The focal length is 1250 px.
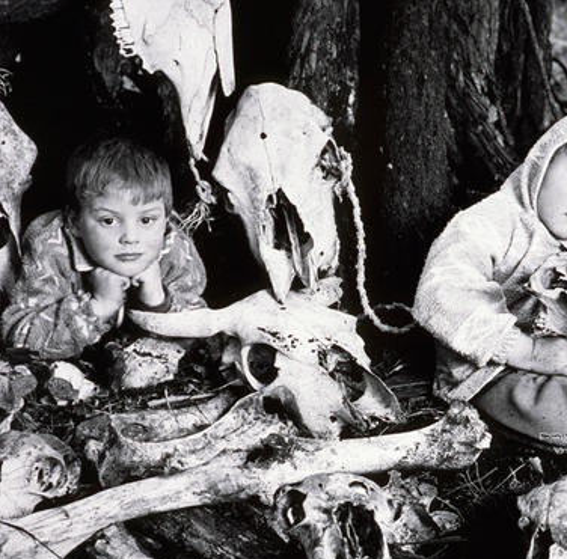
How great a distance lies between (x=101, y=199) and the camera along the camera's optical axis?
3.06 m

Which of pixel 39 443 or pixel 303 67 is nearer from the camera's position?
pixel 39 443

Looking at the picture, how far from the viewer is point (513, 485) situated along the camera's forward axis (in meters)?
3.01

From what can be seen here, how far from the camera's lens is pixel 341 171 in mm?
3208

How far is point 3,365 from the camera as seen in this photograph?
3.04 m

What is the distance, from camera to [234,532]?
2.76 meters

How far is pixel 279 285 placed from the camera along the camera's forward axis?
123 inches

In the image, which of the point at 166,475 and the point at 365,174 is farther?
the point at 365,174

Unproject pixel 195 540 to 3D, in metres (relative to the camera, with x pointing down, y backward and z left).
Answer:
(0.57, -2.74, 0.19)

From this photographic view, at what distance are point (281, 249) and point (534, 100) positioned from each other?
50.7 inches

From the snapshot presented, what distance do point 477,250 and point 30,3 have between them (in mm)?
1398

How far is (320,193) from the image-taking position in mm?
3202

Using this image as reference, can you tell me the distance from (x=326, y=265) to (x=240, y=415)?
1.63 ft

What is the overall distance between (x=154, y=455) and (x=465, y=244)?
2.96 ft

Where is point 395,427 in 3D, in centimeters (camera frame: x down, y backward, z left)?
(36, -308, -28)

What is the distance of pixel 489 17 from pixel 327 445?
4.79 feet

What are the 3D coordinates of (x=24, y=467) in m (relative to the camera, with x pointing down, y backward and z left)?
(0.41, -2.74, 0.56)

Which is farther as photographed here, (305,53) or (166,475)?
(305,53)

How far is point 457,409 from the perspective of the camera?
2976mm

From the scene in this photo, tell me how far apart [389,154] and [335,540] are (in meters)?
1.28

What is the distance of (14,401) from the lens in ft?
9.75
